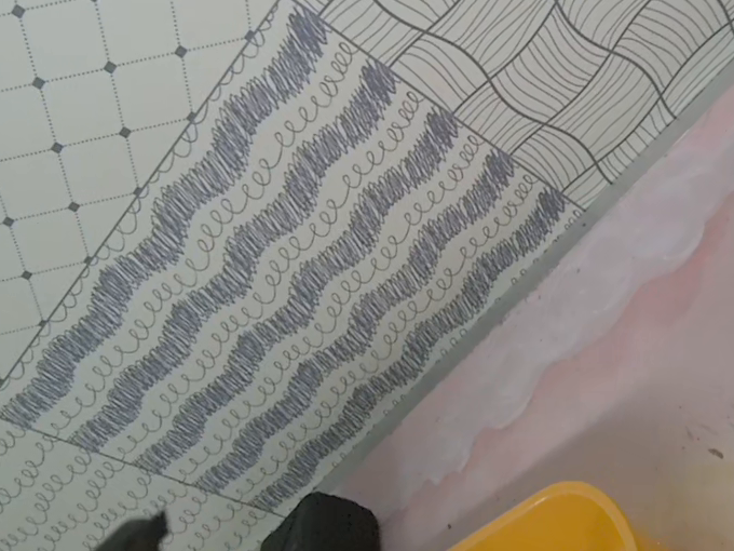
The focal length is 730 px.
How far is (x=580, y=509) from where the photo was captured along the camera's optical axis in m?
0.361

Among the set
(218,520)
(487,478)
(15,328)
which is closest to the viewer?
(487,478)

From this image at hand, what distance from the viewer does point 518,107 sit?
0.492 metres

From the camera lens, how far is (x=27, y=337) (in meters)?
0.611

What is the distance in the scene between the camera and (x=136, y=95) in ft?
1.594

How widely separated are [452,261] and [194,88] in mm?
227

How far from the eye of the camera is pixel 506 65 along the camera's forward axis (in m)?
0.471

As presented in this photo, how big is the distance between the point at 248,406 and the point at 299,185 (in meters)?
0.217

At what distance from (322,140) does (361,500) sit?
0.932 feet

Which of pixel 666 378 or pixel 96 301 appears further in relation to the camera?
pixel 96 301

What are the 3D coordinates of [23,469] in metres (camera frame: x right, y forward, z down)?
(-0.274, 0.703, 0.140)

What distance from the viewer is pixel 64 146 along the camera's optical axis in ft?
1.673

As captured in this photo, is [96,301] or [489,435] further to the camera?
[96,301]

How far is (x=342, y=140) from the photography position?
50.7cm

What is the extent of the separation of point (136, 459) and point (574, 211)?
425 millimetres

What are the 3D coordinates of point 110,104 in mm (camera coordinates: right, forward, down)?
(-159, 490, -106)

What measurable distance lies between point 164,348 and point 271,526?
0.234 m

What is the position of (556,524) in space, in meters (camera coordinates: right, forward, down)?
(0.098, 0.378, 0.114)

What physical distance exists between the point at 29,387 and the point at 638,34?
1.728 feet

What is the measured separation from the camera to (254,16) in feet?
1.482

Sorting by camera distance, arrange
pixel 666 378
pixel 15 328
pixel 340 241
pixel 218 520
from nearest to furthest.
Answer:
pixel 666 378, pixel 340 241, pixel 15 328, pixel 218 520

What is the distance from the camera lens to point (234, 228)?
55.2cm

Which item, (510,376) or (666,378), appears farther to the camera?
(510,376)
